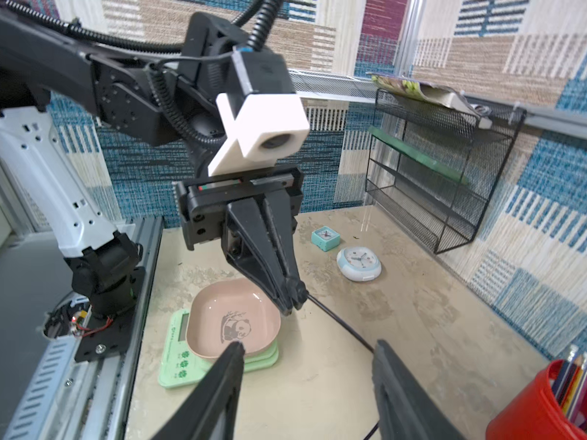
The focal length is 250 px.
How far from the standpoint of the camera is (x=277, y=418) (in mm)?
365

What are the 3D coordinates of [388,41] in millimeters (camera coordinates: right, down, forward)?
(285, -497, 715)

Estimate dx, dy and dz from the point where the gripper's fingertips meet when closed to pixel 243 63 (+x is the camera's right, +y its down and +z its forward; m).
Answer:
(-0.034, -0.129, 0.040)

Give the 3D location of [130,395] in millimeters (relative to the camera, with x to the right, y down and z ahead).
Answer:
(-248, 251, 397)

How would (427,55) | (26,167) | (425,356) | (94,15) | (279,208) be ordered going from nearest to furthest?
1. (279,208)
2. (26,167)
3. (425,356)
4. (94,15)
5. (427,55)

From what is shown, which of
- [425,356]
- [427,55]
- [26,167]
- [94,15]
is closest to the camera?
[26,167]

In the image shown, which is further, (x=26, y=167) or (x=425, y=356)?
(x=425, y=356)

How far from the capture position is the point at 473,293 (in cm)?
61.1

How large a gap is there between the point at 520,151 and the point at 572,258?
0.214 m

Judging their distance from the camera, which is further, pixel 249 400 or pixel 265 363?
pixel 265 363

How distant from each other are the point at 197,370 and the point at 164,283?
0.766 ft

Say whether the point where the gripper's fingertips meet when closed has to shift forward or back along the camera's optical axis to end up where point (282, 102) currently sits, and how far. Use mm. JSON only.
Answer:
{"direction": "forward", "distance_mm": 42}

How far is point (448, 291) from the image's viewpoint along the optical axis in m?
0.585

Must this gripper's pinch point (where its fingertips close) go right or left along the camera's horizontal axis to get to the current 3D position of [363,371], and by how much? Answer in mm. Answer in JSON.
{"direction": "right", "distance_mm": 115}

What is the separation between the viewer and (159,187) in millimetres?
740

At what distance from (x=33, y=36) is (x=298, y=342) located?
50.1 cm

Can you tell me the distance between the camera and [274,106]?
0.134 m

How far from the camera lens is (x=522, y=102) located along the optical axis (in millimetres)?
471

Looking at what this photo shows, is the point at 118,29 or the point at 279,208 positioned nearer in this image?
the point at 279,208

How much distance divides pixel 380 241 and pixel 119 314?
0.650 metres

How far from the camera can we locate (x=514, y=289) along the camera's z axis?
527 mm

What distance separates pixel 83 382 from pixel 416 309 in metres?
0.609

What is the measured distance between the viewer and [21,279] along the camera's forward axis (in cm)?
55.2

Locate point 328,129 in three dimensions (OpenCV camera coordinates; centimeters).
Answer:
(11.6, -27.4, 79.7)

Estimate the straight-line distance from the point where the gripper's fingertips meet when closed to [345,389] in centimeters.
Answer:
37.6

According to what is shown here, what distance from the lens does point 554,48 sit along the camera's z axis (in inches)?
16.26

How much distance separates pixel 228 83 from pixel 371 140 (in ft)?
2.626
